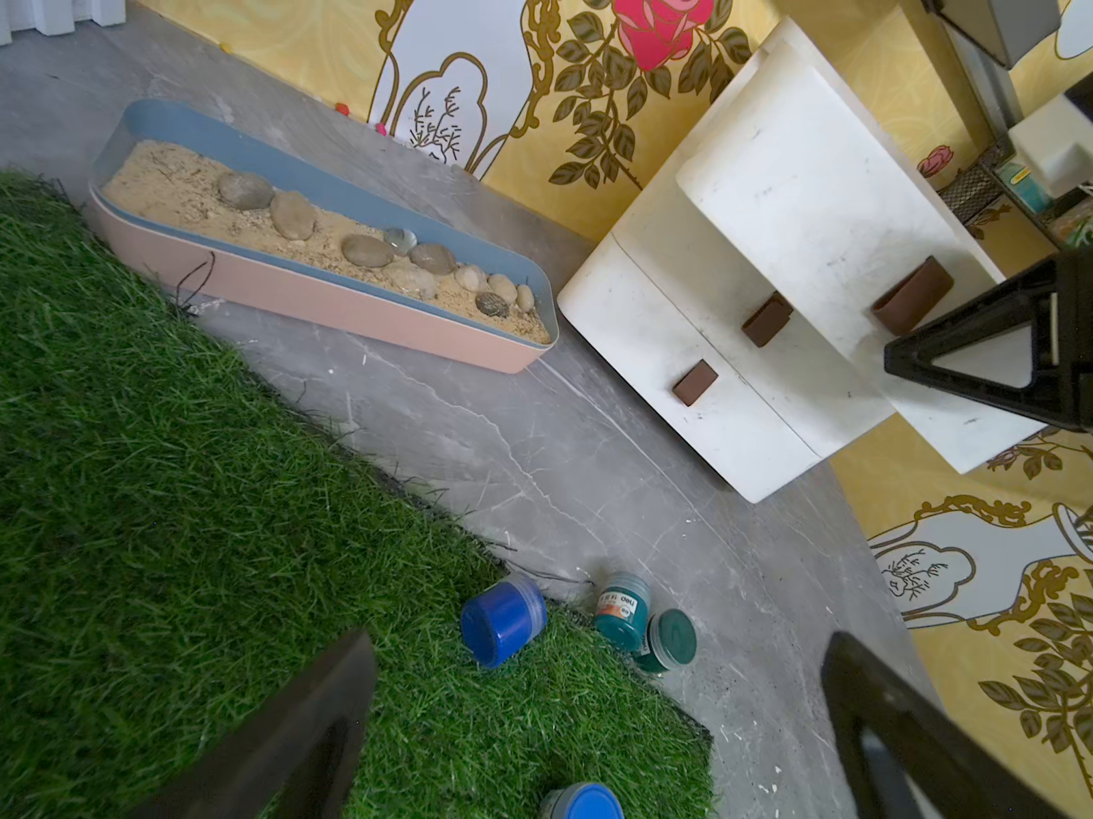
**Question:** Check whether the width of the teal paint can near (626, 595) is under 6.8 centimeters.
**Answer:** Yes.

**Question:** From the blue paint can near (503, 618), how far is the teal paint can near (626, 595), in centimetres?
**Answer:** It's about 10 centimeters.

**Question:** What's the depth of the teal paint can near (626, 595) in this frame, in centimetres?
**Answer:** Somewhere near 29 centimeters.

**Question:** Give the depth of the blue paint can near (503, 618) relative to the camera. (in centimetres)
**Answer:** 23 centimeters, roughly.

